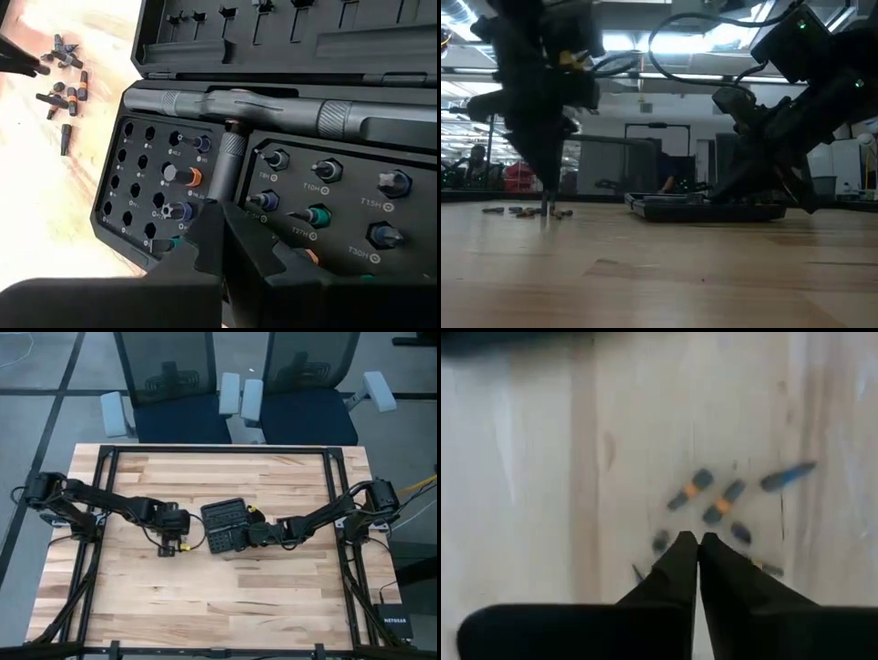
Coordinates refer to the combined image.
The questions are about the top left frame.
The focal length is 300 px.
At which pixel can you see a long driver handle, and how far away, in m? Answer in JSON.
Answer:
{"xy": [319, 115], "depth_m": 0.103}

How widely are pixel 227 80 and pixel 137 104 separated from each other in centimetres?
5.1

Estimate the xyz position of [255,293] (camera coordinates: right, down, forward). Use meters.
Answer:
(0.008, 0.030, 0.068)

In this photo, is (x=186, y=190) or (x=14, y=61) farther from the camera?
(x=14, y=61)

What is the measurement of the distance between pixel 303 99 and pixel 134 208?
96 millimetres

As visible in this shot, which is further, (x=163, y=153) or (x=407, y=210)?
(x=163, y=153)

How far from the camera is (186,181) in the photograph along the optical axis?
5.05 inches

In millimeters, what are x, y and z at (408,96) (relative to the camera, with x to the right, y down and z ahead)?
(57, -20, 93)

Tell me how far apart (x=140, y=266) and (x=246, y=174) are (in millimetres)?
67

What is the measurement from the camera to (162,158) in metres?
0.14

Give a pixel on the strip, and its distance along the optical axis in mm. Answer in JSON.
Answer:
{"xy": [229, 186], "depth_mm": 117}

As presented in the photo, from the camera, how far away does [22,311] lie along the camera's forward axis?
0.03 meters

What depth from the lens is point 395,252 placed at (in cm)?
8.9

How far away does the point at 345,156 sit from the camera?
99 mm

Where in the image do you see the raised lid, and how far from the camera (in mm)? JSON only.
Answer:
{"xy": [290, 27], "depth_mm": 122}

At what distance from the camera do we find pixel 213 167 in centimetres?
12.6

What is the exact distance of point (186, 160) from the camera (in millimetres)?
135

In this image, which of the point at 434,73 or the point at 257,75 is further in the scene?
the point at 257,75

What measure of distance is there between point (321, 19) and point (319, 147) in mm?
51

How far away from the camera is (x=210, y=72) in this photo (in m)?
0.14
